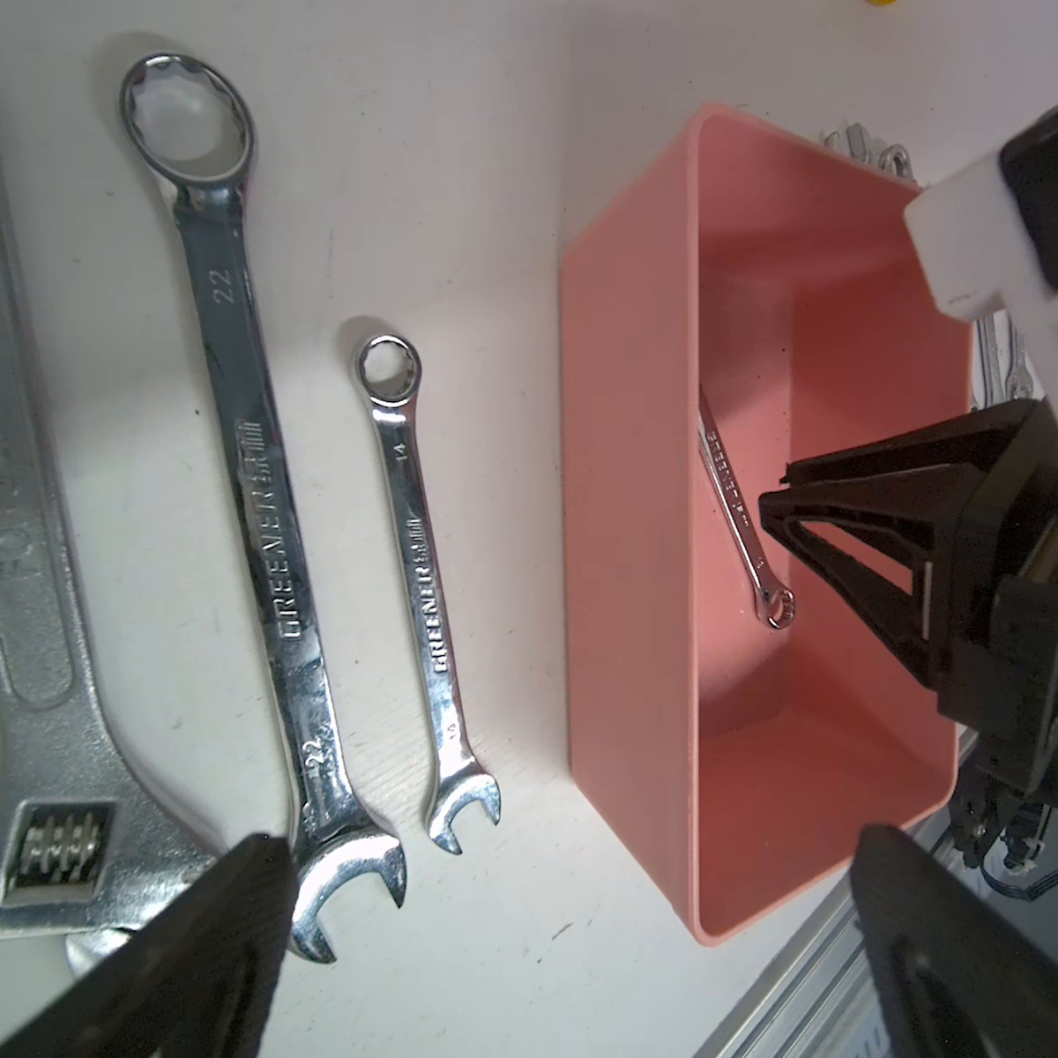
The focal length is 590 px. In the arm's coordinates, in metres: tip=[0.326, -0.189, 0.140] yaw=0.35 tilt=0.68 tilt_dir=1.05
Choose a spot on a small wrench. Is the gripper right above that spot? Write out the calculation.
Small wrench: at (773, 600)
Spot straight below the gripper: (382, 662)
Gap right in the picture ≈ 0.193 m
Gap up in the picture ≈ 0.002 m
Picture right, in the arm's axes = (cos(yaw), sin(yaw)) = (cos(0.35), sin(0.35)) = (0.939, 0.343)
Picture up, in the arm's axes = (-sin(yaw), cos(yaw)) = (-0.343, 0.939)
Move = gap right × picture right + gap up × picture up = 0.193 × (0.939, 0.343) + 0.002 × (-0.343, 0.939) = (0.181, 0.068) m
New position = tip + move = (0.326, -0.189) + (0.181, 0.068) = (0.507, -0.121) m
Length of the move = √(0.181² + 0.068²) = 0.193 m
Lined up (within 0.02 m)? 0.193 ≥ 0.02, so no
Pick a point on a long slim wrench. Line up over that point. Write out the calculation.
Long slim wrench: at (344, 846)
Spot straight below the gripper: (382, 662)
Gap right in the picture ≈ -0.014 m
Gap up in the picture ≈ -0.057 m
Picture right, in the arm's axes = (cos(yaw), sin(yaw)) = (cos(0.35), sin(0.35)) = (0.939, 0.343)
Picture up, in the arm's axes = (-sin(yaw), cos(yaw)) = (-0.343, 0.939)
Move = gap right × picture right + gap up × picture up = -0.014 × (0.939, 0.343) + (-0.057) × (-0.343, 0.939) = (0.006, -0.058) m
New position = tip + move = (0.326, -0.189) + (0.006, -0.058) = (0.332, -0.247) m
Length of the move = √(0.006² + (-0.058)²) = 0.058 m
Lined up before moving (within 0.02 m)? 0.058 ≥ 0.02, so no
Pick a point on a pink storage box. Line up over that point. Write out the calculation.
Pink storage box: at (756, 740)
Spot straight below the gripper: (382, 662)
Gap right in the picture ≈ 0.177 m
Gap up in the picture ≈ -0.060 m
Picture right, in the arm's axes = (cos(yaw), sin(yaw)) = (cos(0.35), sin(0.35)) = (0.939, 0.343)
Picture up, in the arm's axes = (-sin(yaw), cos(yaw)) = (-0.343, 0.939)
Move = gap right × picture right + gap up × picture up = 0.177 × (0.939, 0.343) + (-0.060) × (-0.343, 0.939) = (0.187, 0.004) m
New position = tip + move = (0.326, -0.189) + (0.187, 0.004) = (0.513, -0.185) m
Length of the move = √(0.187² + 0.004²) = 0.187 m
Lined up before moving (within 0.02 m)? 0.187 ≥ 0.02, so no
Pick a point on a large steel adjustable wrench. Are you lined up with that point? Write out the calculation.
Large steel adjustable wrench: at (91, 857)
Spot straight below the gripper: (382, 662)
Gap right in the picture ≈ -0.078 m
Gap up in the picture ≈ -0.036 m
Picture right, in the arm's axes = (cos(yaw), sin(yaw)) = (cos(0.35), sin(0.35)) = (0.939, 0.343)
Picture up, in the arm's axes = (-sin(yaw), cos(yaw)) = (-0.343, 0.939)
Move = gap right × picture right + gap up × picture up = -0.078 × (0.939, 0.343) + (-0.036) × (-0.343, 0.939) = (-0.061, -0.061) m
New position = tip + move = (0.326, -0.189) + (-0.061, -0.061) = (0.265, -0.250) m
Length of the move = √((-0.061)² + (-0.061)²) = 0.086 m
Lined up (within 0.02 m)? 0.086 ≥ 0.02, so no
